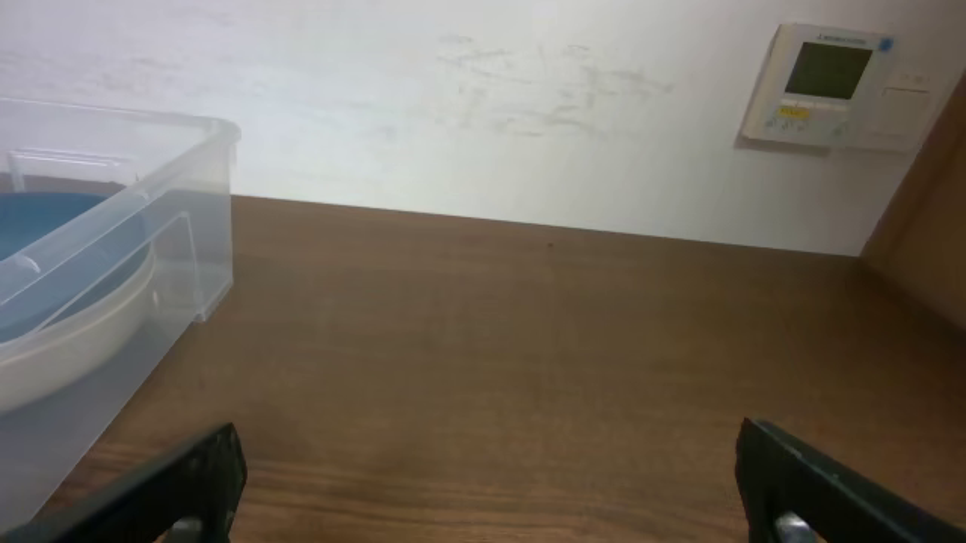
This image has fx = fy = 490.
How far left or right of the fingertips is the blue bowl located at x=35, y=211? Tell me briefly.
Answer:
Close to 13.3 inches left.
Please report the left/right offset of the container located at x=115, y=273 from the gripper. Tell me briefly.
Answer:
That's 8.0 inches left.
